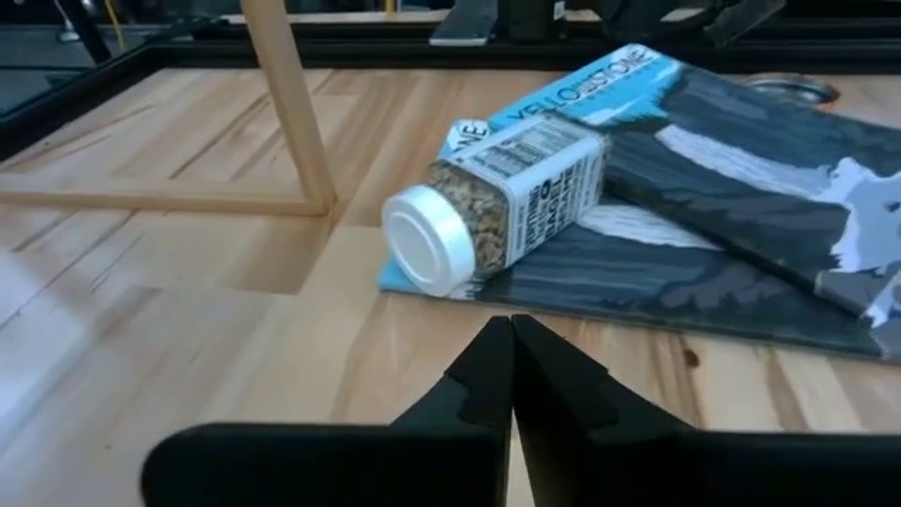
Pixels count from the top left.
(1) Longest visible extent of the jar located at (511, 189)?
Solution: I'd say 10.9 cm.
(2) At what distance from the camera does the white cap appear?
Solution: It's about 16.9 cm away.
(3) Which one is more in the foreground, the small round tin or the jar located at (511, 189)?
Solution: The jar, by the look of it.
